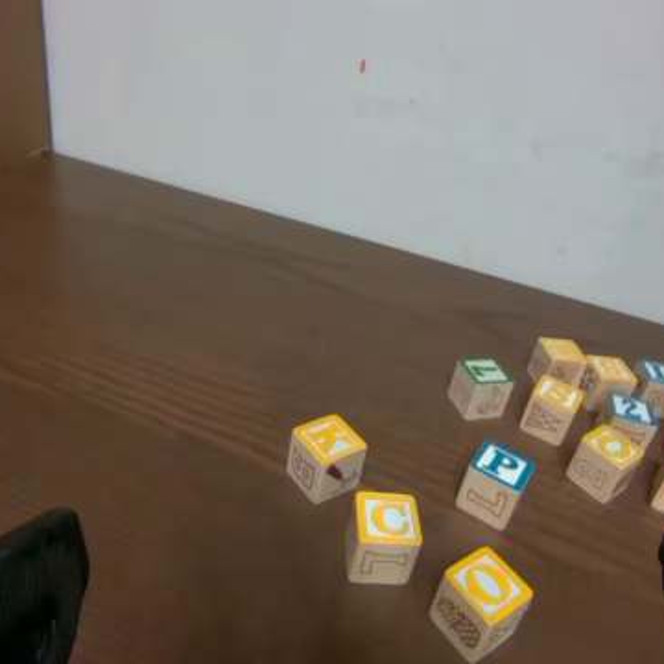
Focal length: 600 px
Q: Compared to 2 centimetres, is the block at [384, 537] wider? (Y/N)
A: Y
Q: camera to the block at [384, 537] distance pls
Roughly is fine.
A: 27 centimetres
